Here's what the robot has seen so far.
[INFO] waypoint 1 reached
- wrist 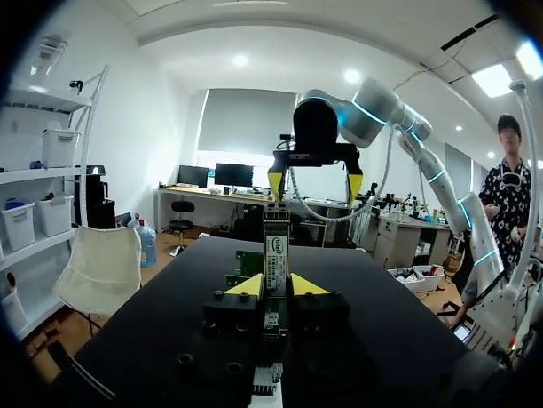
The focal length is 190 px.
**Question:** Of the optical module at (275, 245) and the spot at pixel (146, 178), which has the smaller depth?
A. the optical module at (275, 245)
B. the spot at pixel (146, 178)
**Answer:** A.

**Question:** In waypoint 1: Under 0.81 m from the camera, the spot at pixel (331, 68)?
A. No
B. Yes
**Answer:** A.

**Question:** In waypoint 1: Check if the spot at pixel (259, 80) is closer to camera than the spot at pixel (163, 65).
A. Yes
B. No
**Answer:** B.

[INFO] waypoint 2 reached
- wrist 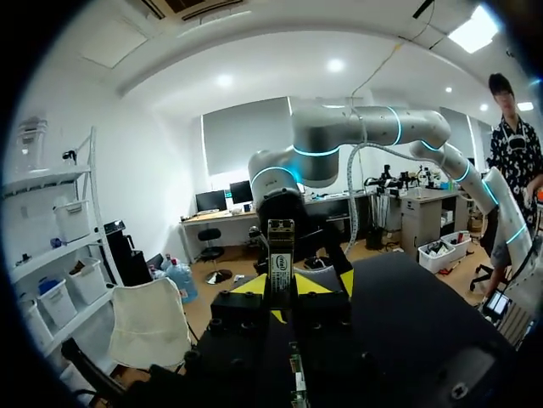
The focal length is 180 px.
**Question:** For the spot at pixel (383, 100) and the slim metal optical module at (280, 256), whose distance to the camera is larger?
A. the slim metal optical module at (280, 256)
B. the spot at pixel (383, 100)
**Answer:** B.

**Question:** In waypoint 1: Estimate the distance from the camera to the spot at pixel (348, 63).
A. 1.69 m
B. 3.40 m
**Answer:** A.

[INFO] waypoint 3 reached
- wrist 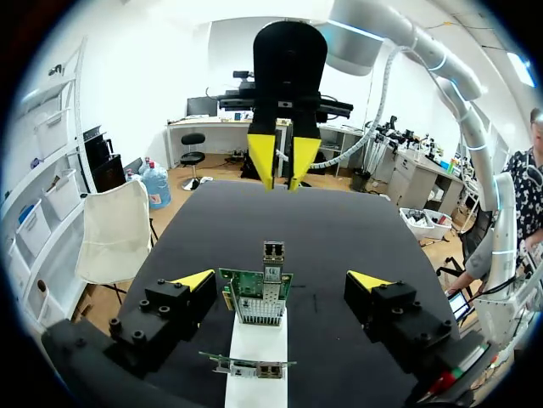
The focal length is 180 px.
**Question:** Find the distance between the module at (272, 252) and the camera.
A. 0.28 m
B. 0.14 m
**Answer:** B.

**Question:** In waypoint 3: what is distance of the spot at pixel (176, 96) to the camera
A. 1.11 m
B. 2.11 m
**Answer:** B.

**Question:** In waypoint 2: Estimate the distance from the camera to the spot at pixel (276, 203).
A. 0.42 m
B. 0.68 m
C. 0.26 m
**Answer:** C.

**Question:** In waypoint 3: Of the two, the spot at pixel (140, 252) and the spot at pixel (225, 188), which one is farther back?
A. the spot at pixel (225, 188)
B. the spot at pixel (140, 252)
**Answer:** B.

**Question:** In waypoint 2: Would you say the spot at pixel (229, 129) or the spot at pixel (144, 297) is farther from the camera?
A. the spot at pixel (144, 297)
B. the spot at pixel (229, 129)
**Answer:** B.

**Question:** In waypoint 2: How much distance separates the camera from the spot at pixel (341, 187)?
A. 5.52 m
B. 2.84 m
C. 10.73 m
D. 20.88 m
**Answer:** B.

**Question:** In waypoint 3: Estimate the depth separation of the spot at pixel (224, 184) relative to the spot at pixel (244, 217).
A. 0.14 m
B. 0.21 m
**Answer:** A.

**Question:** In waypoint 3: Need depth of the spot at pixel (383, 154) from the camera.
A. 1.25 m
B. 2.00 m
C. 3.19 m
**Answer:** B.

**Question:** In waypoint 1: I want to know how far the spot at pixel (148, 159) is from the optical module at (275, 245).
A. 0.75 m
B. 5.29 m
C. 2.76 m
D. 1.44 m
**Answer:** C.

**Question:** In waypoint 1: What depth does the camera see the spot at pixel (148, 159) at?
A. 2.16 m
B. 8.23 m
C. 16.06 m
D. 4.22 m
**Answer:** A.

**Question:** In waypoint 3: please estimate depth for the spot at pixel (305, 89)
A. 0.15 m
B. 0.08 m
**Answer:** A.

